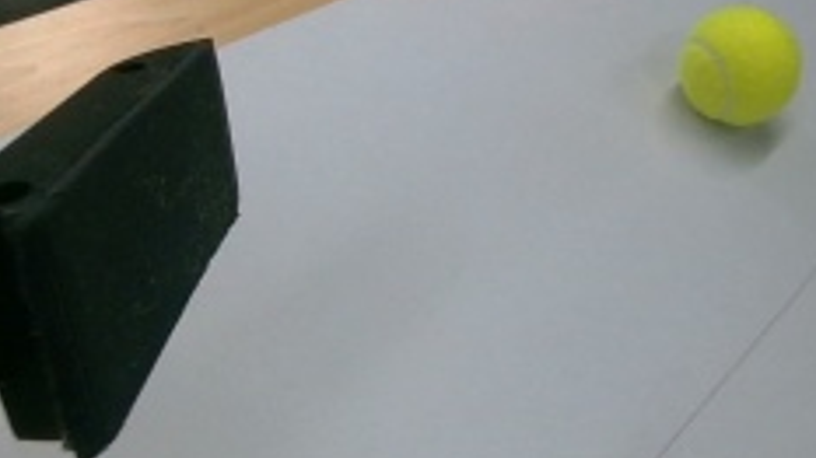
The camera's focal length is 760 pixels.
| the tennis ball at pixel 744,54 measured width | 6.3 centimeters |
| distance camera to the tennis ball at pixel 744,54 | 40.2 centimeters |
